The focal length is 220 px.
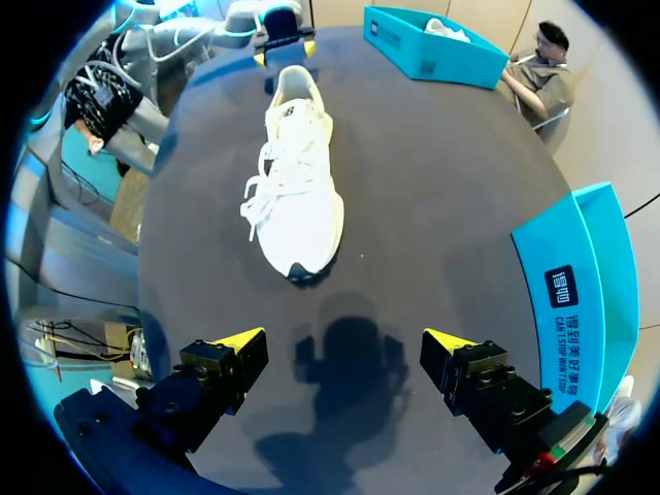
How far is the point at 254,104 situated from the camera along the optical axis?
0.36m

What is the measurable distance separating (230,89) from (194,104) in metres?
0.12

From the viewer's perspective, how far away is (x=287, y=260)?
0.728 feet

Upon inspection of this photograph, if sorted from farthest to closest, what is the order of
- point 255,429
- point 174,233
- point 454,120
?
1. point 454,120
2. point 174,233
3. point 255,429

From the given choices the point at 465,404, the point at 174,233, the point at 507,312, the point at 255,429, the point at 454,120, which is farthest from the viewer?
the point at 454,120

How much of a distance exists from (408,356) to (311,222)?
19.3 centimetres

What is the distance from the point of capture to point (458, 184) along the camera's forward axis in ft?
0.97

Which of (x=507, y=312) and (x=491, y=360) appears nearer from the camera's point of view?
(x=491, y=360)

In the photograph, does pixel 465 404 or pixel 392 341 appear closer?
pixel 465 404

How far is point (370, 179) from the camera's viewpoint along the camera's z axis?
0.30 m

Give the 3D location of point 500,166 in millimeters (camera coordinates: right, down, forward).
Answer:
(294, -165, 309)

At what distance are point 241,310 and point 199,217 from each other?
169mm

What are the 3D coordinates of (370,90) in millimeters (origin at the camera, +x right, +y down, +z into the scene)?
(54, -342, 359)

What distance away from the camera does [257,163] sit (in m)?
0.31

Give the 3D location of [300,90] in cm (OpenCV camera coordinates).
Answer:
(-7.3, -26.8, 27.7)

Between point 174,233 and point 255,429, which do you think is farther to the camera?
point 174,233

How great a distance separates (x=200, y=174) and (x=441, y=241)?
412 mm

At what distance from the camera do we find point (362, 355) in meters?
0.24

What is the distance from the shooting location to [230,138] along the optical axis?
330mm

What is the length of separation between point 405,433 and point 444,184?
36.3cm

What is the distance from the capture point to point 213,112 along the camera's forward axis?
1.184 feet

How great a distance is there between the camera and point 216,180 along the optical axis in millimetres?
305

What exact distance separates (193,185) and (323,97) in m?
0.30
